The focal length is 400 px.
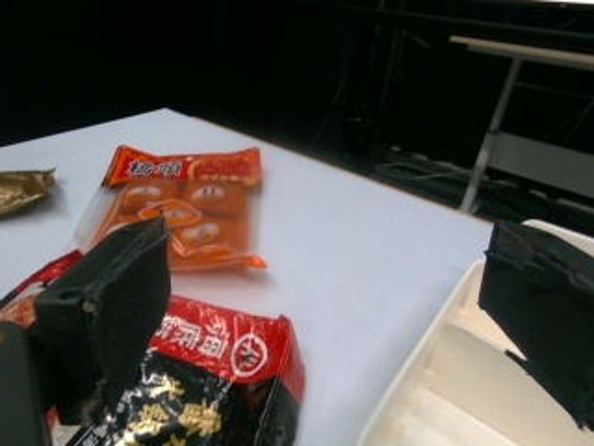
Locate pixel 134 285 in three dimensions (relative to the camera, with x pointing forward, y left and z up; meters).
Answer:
(0.075, 0.031, -0.012)

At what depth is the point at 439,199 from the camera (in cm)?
192.9

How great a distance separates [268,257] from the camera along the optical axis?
1.265ft

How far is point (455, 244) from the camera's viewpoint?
1.433 feet

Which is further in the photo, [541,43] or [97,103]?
[97,103]

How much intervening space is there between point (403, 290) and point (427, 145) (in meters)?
2.06

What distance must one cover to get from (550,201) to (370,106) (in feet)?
3.23

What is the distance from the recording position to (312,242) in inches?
16.26

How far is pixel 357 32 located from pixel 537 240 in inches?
63.20

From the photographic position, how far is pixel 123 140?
23.32 inches

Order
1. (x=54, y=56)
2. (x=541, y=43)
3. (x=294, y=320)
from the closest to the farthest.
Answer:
(x=294, y=320) → (x=541, y=43) → (x=54, y=56)

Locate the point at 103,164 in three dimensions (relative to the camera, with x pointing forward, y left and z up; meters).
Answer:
(0.520, 0.254, 0.077)

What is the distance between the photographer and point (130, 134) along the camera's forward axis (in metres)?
0.61

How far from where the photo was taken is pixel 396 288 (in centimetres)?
36.3

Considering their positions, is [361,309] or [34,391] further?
[361,309]

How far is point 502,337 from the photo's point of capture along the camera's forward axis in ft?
0.99

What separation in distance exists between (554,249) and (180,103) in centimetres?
172.5

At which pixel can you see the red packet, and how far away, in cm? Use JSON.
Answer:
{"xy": [212, 367], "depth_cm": 25.6}
